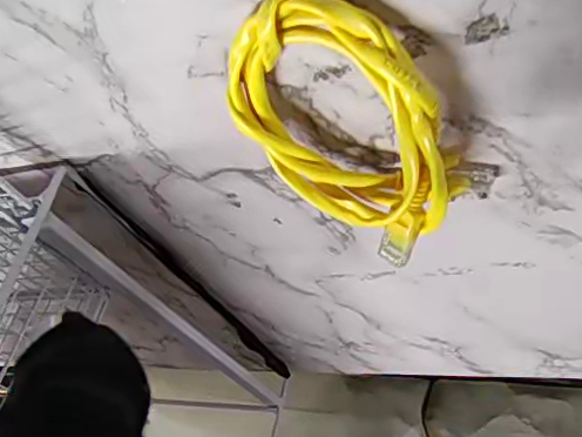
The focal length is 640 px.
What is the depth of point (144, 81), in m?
0.25
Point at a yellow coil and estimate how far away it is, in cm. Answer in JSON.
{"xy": [381, 200], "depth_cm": 25.7}
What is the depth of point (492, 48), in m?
0.20
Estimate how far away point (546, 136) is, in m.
0.23
